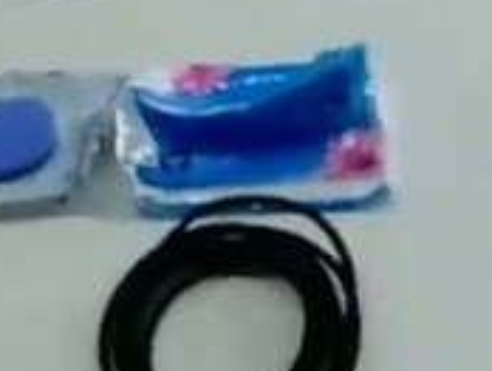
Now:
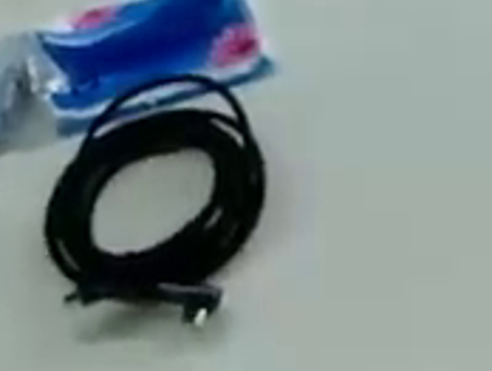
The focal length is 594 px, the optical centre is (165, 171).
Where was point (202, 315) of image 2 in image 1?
out of view
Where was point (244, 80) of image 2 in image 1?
[357, 206]
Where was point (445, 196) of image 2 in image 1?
out of view
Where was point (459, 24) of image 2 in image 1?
out of view
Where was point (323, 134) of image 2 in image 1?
[432, 304]
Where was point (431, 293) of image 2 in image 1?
out of view
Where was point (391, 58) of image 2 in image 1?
out of view
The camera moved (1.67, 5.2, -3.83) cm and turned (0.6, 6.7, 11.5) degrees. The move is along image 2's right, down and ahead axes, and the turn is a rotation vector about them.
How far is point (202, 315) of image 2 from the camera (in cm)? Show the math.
Same point in image 1: out of view, so can't triangulate
Estimated depth ~ 21.3 cm
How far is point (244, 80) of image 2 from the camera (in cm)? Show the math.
Same point in image 1: (357, 206)
Lens distortion: too large to triangulate
Estimated depth ~ 30.8 cm
